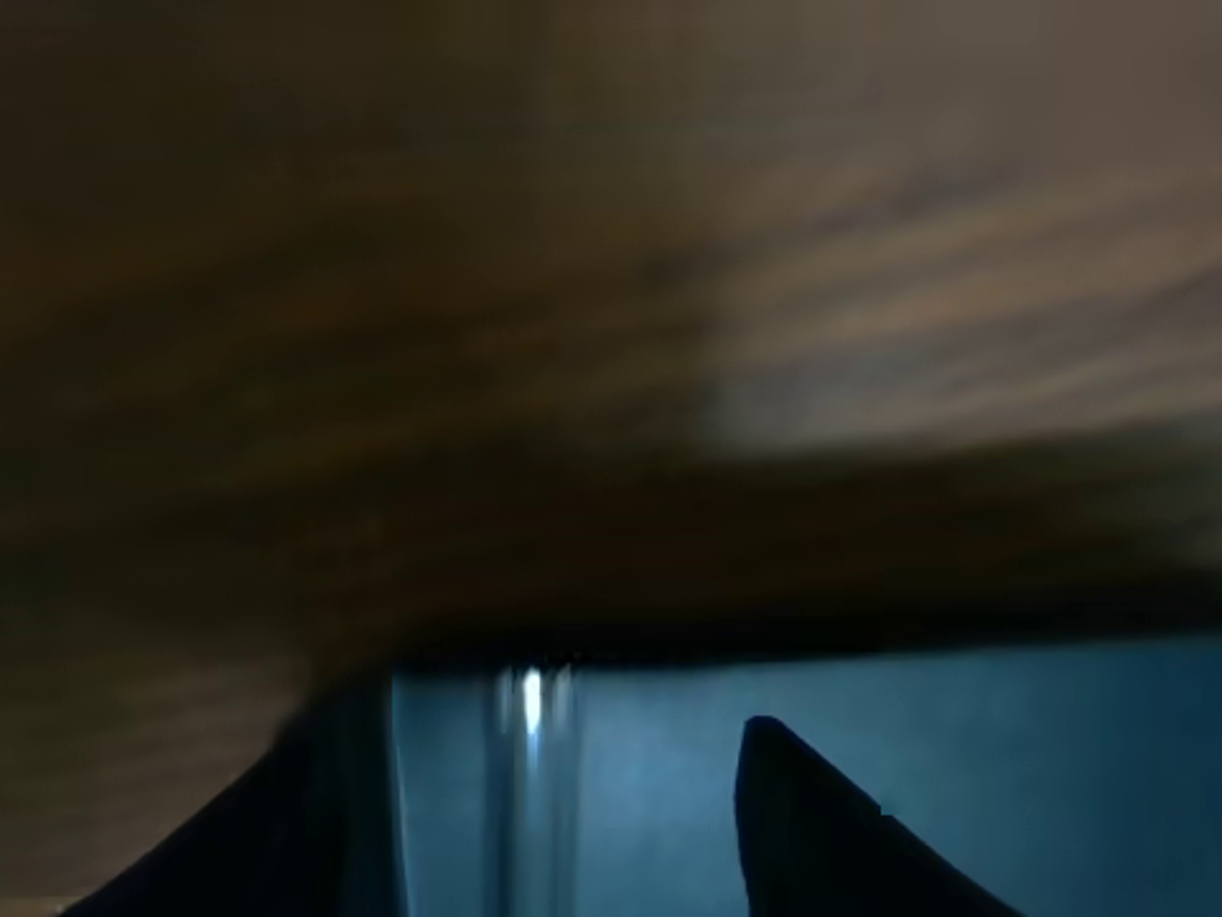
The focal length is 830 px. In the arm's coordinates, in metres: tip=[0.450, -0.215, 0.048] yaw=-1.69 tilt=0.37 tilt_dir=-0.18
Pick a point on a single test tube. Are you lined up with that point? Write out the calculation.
Single test tube: pixel (533, 788)
Where the gripper would land: (537, 636)
Gap right in the image ≈ 0.000 m
Gap up in the image ≈ -0.029 m
Image right, in the arm's axes = (cos(yaw), sin(yaw)) = (cos(-1.69), sin(-1.69)) = (-0.119, -0.993)
Image up, in the arm's axes = (-sin(yaw), cos(yaw)) = (0.993, -0.119)
Move = gap right × image right + gap up × image up = 0.000 × (-0.119, -0.993) + (-0.029) × (0.993, -0.119) = (-0.029, 0.003) m
Goal = tip + move = (0.450, -0.215) + (-0.029, 0.003) = (0.421, -0.212) m
Length of the move = √((-0.029)² + 0.003²) = 0.029 m
Lined up (within 0.02 m)? 0.029 ≥ 0.02, so no
